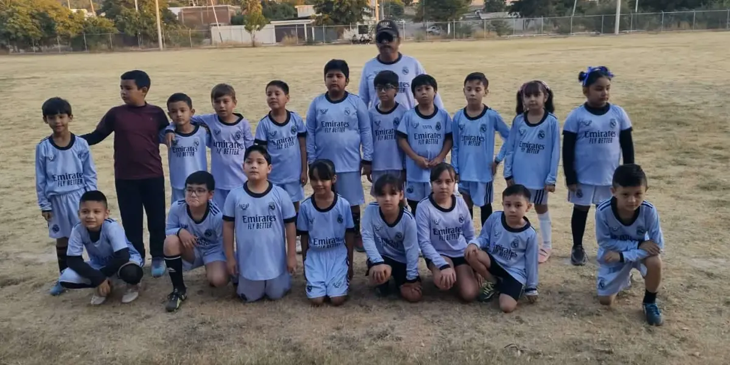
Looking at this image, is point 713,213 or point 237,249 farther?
point 713,213

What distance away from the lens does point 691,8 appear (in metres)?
45.3

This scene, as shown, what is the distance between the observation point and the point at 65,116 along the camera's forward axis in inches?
167

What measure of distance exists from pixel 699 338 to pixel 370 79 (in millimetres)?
3179

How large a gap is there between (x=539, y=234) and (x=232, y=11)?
71234mm

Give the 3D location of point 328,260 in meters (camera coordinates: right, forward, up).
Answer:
(-0.26, 4.13, -0.56)

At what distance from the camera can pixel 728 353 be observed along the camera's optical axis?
123 inches

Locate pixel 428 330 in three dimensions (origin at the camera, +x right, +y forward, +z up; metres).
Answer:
(0.39, 3.51, -0.90)

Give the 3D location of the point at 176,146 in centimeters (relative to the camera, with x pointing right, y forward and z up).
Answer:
(-150, 455, 29)

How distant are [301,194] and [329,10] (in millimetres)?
49006

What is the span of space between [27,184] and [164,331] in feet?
16.0

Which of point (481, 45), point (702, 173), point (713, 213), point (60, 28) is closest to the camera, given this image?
point (713, 213)

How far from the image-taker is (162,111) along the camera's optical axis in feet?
15.5

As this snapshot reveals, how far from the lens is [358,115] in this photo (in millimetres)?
4777

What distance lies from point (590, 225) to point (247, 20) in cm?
4942

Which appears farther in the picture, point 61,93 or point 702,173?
point 61,93

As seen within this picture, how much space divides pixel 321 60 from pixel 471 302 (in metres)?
22.2

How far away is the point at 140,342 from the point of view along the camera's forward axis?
3.44m

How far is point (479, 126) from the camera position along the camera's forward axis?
15.2 ft

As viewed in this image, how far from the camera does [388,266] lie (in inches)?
152

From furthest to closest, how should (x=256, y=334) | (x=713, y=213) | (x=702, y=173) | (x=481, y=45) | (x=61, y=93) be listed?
1. (x=481, y=45)
2. (x=61, y=93)
3. (x=702, y=173)
4. (x=713, y=213)
5. (x=256, y=334)

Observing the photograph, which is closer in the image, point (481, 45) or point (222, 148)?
point (222, 148)

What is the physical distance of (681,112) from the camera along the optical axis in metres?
10.2
